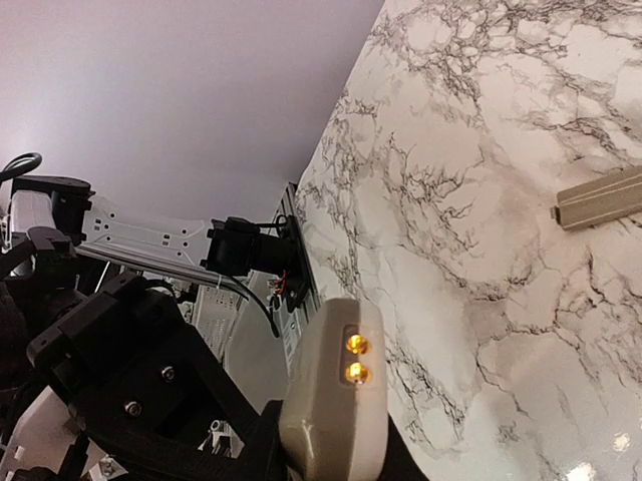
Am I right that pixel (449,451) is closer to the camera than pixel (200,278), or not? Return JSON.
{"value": true}
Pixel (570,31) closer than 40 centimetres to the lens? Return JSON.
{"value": true}
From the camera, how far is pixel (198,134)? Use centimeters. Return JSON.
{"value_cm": 64.0}
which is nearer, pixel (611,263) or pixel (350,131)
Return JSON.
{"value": "pixel (611,263)"}
